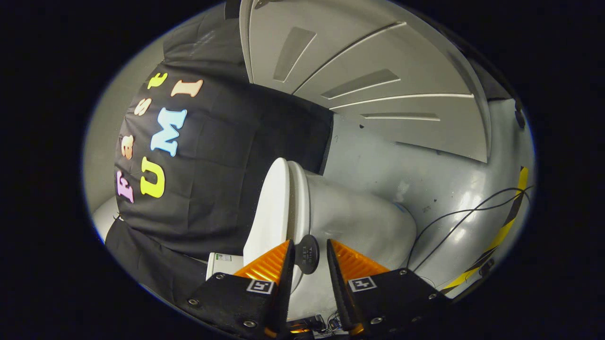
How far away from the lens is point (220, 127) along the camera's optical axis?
0.883 metres

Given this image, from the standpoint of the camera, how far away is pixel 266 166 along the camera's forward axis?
1.063m

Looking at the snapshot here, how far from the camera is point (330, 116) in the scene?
3.987 ft

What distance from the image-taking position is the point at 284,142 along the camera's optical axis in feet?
3.568

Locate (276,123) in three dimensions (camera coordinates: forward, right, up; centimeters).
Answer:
(103.7, -23.6, 43.8)

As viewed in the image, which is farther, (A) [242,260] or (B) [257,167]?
(B) [257,167]

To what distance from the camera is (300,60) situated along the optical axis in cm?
20.1

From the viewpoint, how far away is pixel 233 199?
99.7 cm

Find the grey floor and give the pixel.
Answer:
(425, 174)

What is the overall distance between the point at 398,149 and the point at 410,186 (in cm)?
20.6

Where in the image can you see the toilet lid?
[270, 212]

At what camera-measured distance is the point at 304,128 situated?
1.132 metres

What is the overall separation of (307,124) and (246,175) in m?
0.630

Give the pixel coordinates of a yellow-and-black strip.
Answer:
[510,222]

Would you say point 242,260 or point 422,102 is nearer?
point 422,102

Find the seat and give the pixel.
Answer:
[298,198]

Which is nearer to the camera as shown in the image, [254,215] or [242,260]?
[242,260]

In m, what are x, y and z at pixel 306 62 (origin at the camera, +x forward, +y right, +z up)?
(0.201, -0.006, 0.228)

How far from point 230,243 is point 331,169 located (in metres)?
1.025

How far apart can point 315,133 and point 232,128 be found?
62.2cm

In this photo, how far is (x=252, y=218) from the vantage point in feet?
3.510
